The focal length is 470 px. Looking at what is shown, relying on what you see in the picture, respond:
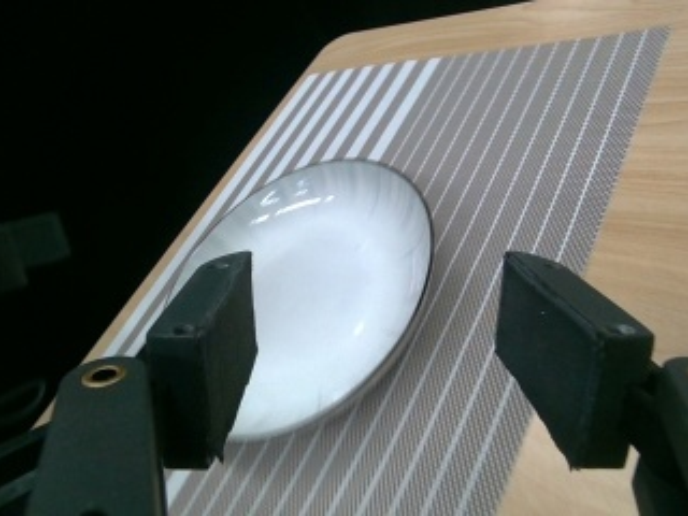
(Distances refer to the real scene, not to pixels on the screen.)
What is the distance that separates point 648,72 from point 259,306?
0.268 m

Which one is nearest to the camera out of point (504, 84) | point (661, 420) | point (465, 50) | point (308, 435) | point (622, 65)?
point (661, 420)

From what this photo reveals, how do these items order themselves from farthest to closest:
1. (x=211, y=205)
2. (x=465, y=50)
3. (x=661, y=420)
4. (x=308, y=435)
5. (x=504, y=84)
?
1. (x=211, y=205)
2. (x=465, y=50)
3. (x=504, y=84)
4. (x=308, y=435)
5. (x=661, y=420)

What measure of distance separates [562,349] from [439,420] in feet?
0.459

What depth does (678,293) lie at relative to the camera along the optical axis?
0.620 ft

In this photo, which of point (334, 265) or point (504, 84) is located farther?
point (504, 84)

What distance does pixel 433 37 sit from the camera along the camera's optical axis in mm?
398

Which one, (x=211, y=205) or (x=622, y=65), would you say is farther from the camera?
(x=211, y=205)

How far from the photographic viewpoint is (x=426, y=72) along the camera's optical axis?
1.213 feet

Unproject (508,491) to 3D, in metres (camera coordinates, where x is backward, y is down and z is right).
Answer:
(-0.177, 0.088, 0.062)

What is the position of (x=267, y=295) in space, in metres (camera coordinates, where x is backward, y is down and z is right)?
(-0.304, 0.024, -0.050)

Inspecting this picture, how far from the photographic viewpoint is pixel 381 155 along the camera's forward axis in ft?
1.095

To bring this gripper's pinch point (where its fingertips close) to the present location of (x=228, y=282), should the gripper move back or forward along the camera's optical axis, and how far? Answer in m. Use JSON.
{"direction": "back", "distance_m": 0.029}

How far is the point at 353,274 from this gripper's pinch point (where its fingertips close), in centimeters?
16.1

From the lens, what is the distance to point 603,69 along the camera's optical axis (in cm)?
28.1

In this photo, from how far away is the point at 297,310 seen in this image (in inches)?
11.11

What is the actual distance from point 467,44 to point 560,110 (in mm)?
123

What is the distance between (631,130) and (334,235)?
175 mm

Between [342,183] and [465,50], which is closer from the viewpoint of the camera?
[342,183]

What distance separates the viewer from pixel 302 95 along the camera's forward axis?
44.7 centimetres

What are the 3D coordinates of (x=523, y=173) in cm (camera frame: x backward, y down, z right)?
(-26.3, -4.8, 10.1)

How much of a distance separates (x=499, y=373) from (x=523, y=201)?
0.321 feet

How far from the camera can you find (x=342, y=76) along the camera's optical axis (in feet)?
1.410

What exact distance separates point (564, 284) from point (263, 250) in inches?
10.22

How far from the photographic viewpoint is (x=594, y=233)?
222 mm

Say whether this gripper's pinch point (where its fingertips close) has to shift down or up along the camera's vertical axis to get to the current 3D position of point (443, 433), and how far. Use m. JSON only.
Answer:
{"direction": "down", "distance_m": 0.069}

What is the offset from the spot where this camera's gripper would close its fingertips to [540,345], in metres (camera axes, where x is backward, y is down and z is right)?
(0.029, 0.009, 0.028)
